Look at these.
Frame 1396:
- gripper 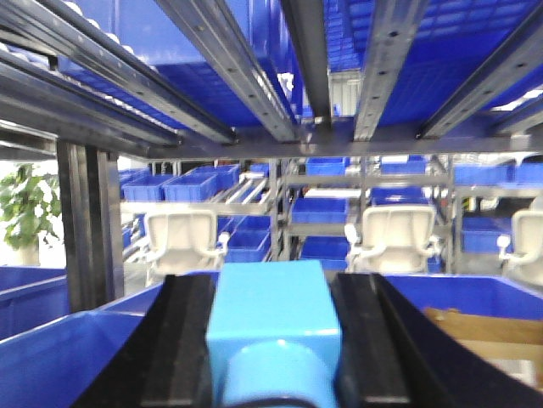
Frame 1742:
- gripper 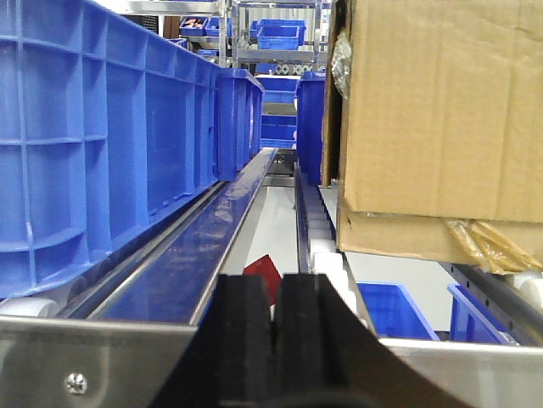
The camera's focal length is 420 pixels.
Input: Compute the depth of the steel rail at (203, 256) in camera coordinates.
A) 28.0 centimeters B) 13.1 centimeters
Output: A) 28.0 centimeters
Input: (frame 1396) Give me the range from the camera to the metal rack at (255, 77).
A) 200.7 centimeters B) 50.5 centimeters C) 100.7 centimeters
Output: B) 50.5 centimeters
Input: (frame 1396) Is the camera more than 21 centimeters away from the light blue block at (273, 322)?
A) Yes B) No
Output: B) No
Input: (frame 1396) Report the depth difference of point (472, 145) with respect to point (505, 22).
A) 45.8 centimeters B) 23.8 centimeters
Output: A) 45.8 centimeters
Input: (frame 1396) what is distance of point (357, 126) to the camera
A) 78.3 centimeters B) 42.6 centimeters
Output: A) 78.3 centimeters
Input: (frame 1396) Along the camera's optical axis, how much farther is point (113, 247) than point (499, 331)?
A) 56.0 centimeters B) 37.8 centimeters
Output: B) 37.8 centimeters
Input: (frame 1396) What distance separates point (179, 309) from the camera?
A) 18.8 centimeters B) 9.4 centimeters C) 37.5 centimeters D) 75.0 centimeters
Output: B) 9.4 centimeters
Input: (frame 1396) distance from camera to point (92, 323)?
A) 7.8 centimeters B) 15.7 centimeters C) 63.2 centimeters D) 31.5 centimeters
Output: C) 63.2 centimeters
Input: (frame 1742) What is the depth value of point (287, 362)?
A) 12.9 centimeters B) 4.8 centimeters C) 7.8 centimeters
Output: C) 7.8 centimeters
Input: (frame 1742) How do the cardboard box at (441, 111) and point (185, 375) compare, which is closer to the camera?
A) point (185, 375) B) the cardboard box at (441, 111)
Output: A) point (185, 375)
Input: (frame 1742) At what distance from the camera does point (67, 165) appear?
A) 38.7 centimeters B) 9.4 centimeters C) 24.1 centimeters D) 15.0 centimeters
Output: C) 24.1 centimeters
